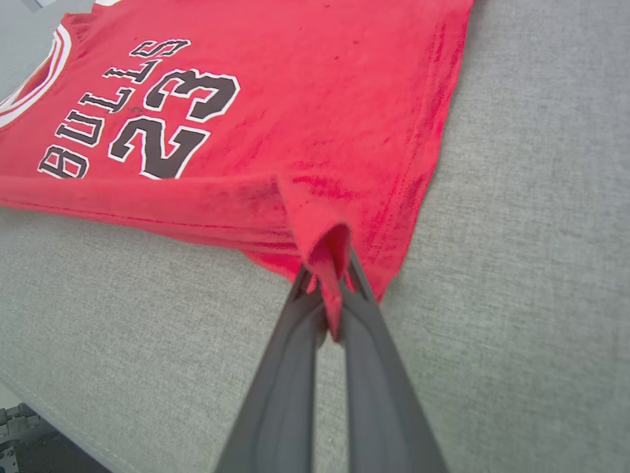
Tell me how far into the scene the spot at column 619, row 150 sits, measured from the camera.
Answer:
140 mm.
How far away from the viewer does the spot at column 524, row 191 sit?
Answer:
144 mm.
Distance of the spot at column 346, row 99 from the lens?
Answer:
193 mm.
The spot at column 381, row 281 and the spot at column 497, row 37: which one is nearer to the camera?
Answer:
The spot at column 381, row 281.
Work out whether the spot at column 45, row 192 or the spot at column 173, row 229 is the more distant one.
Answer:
The spot at column 45, row 192.
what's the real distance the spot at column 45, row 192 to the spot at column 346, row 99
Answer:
206 mm.
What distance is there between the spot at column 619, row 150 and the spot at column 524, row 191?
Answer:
50 mm.
